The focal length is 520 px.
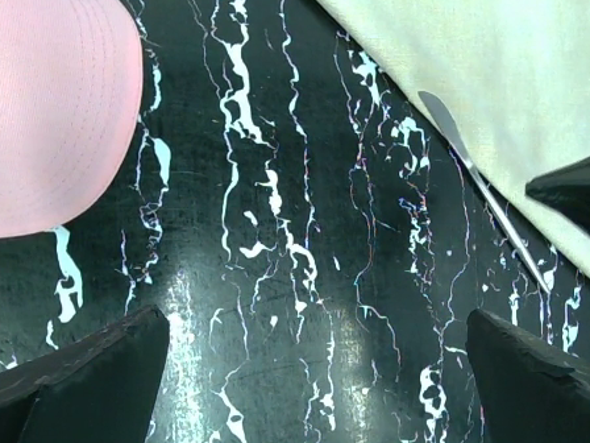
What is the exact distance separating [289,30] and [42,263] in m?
0.208

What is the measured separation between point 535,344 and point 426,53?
0.319 meters

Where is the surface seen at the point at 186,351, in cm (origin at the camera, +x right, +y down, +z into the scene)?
(-6.5, 7.8, 31.0)

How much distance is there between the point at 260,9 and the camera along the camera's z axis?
1.109 ft

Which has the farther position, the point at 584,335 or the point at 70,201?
the point at 584,335

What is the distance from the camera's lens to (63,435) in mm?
89

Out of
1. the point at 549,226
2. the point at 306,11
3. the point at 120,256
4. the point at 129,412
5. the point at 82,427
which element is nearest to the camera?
the point at 82,427

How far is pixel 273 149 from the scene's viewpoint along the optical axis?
0.339 m

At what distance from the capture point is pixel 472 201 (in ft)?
1.347

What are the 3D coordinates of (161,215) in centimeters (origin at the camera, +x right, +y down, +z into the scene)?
(-7.8, -0.3, 30.7)

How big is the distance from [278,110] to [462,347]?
0.771 feet

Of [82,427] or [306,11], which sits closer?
[82,427]

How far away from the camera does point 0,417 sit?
7.2 cm

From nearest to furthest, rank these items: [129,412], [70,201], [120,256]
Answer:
[129,412], [70,201], [120,256]

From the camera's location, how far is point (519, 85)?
433 millimetres

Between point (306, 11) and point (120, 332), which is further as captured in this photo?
point (306, 11)

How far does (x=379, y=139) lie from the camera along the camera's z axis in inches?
14.74

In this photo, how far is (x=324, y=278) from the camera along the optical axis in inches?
13.83

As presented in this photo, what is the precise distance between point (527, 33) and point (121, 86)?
0.350 metres

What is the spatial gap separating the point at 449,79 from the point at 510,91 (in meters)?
0.070

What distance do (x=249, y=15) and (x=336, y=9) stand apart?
2.37 inches

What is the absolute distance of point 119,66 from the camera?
26.0 centimetres

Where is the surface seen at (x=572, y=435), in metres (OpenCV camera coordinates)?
(0.049, 0.038, 0.085)
